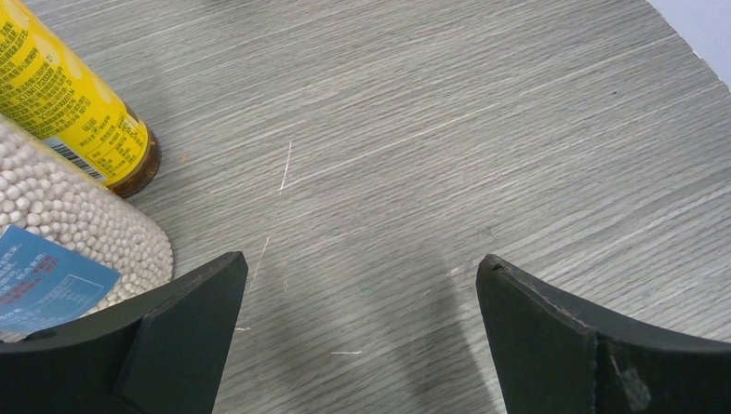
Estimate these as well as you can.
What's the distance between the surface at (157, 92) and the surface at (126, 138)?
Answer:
0.058 meters
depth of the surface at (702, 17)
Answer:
0.235 meters
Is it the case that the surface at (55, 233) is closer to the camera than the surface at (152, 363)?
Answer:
no
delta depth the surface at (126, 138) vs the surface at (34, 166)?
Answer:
0.065 meters
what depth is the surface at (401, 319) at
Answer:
0.174 meters
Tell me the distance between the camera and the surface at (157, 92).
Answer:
0.223 meters
